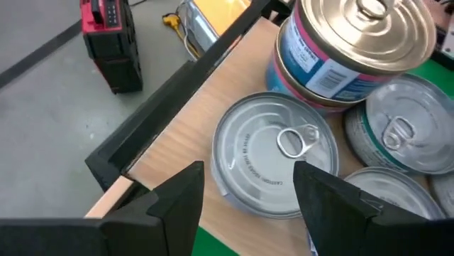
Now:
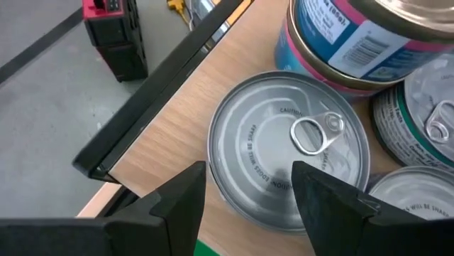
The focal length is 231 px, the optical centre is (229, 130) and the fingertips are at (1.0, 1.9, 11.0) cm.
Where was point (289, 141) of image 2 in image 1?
[275, 146]
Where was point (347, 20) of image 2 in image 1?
[317, 57]
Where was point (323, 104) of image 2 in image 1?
[303, 118]
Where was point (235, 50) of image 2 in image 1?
[232, 73]
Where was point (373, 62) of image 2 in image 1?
[337, 87]
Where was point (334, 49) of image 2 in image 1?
[309, 76]
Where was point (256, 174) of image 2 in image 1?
[250, 172]
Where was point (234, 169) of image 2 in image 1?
[233, 169]
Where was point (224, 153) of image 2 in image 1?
[225, 157]
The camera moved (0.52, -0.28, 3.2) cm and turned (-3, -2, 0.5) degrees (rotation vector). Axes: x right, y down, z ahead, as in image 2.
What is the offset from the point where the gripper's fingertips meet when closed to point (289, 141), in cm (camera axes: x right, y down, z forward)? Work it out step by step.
Same point in image 1: (275, 146)
Lens distortion: small
Corrected for the turn = (275, 146) rotated by (3, 2, -0.5) degrees = (283, 134)
Parallax in y = 134 - 141 = -7 px, too small to triangulate
Estimated depth ≈ 12.1 cm
Right of the camera = (x - centre x) * depth / focal length = (289 - 229) * 12.1 / 231 = 3.1 cm
Down from the camera = (y - centre y) * depth / focal length = (141 - 130) * 12.1 / 231 = 0.6 cm
From the fingertips = (right, down, depth) - fingertips = (3.1, 0.6, 12.1) - (1.0, 1.9, 11.0) = (2.1, -1.3, 1.1) cm
Would closing now pinch that exact spot? no
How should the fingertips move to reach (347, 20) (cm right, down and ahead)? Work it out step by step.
Same point in image 1: (317, 57)
Lens distortion: small
Corrected for the turn = (317, 57) rotated by (3, 2, -0.5) degrees = (327, 41)
Parallax in y = 41 - 20 = 21 px
Pixels from centre = 41 - 130 = -89 px
Depth = (focal length * move down - pixels from centre * move ahead) / parallax = (231 * (-0.28) - (-89) * 3.2) / 21 = (-64.68 - (-284.8)) / 21 = 220.12 / 21 = 10.5 cm
Right of the camera = (x - centre x) * depth / focal length = (347 - 229) * 10.5 / 231 = 5.4 cm
Down from the camera = (y - centre y) * depth / focal length = (20 - 130) * 10.5 / 231 = -5.0 cm
From the fingertips = (right, down, depth) - fingertips = (5.4, -5.0, 10.5) - (1.0, 1.9, 11.0) = (4.4, -6.9, -0.5) cm
Would closing now pinch that exact spot? no
